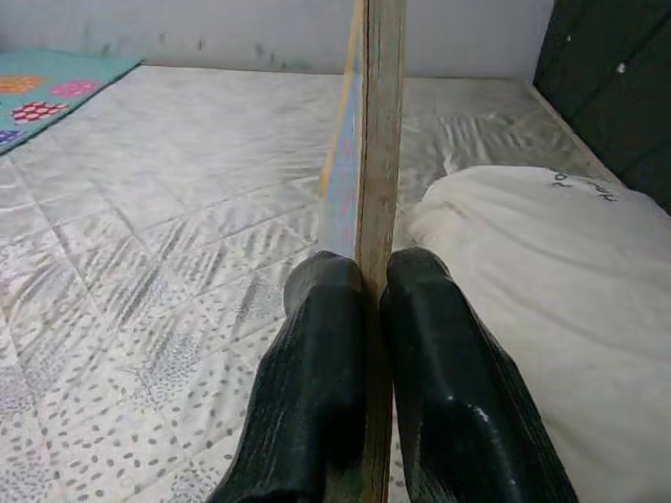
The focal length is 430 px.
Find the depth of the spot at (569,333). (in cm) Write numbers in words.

thirty-four centimetres

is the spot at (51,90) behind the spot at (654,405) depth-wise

yes

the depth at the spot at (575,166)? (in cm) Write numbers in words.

eighty-six centimetres

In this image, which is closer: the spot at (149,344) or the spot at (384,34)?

the spot at (384,34)

